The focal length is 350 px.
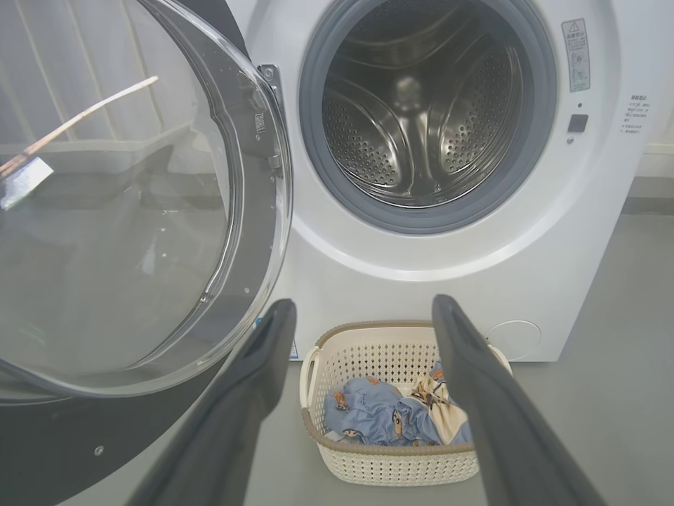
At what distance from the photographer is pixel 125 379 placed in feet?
0.770

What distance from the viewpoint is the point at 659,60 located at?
0.349 meters

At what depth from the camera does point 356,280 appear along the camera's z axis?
1.856 feet

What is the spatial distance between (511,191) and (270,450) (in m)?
0.537

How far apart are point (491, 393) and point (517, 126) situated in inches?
18.29

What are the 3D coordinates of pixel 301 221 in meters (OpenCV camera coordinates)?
(-0.053, -0.047, 0.529)

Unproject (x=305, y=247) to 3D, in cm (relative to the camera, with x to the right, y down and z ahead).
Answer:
(-4.9, -0.9, 53.9)

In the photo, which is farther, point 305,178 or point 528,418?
point 305,178

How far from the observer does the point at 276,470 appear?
0.534m

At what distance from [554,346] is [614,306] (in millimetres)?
320

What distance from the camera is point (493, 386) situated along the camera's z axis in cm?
7.4

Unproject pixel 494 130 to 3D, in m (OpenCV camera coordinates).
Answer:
(0.221, -0.173, 0.467)

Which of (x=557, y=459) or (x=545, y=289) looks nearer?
(x=557, y=459)

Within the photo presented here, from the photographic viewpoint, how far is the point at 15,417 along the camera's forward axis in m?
0.217

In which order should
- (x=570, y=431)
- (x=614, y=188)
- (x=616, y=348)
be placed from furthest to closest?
(x=616, y=348) → (x=570, y=431) → (x=614, y=188)

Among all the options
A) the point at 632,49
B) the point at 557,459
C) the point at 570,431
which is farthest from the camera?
the point at 570,431

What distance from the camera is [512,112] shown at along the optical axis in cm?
43.9

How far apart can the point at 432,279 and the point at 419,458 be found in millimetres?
252

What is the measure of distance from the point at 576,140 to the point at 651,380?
20.04 inches

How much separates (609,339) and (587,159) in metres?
0.475

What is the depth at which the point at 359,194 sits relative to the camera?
511 mm

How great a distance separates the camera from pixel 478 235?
20.37 inches

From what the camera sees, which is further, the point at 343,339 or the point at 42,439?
the point at 343,339
